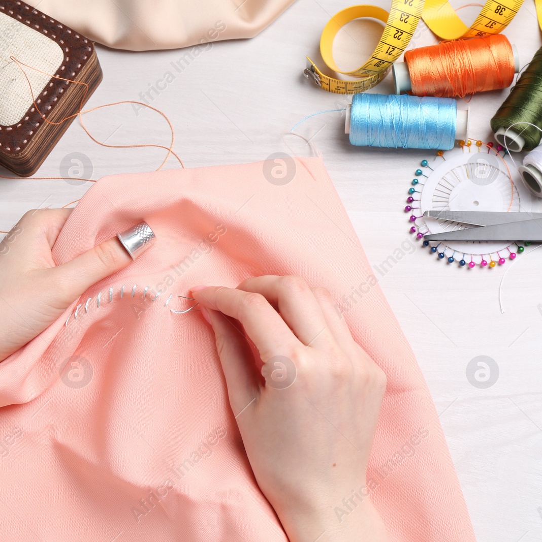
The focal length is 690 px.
I'd like to know which is nearer the camera: point [310, 390] or the light blue spool of thread at [405, 121].
[A] point [310, 390] [B] the light blue spool of thread at [405, 121]
[A]
distance camera the orange spool of thread at [458, 66]
[A] 1.10 meters [B] 0.40 meters [C] 0.56 meters [D] 0.78 meters
[B]
Find the distance between point [8, 429] and the camera.
[A] 0.61 meters [B] 1.01 meters [C] 0.36 meters
[C]
distance from camera to point [94, 415]?
[A] 0.61 meters [B] 0.21 meters [C] 1.04 meters [D] 0.36 meters
[D]
i need the depth for point [469, 454]
[A] 0.21 meters [B] 0.38 meters
[B]
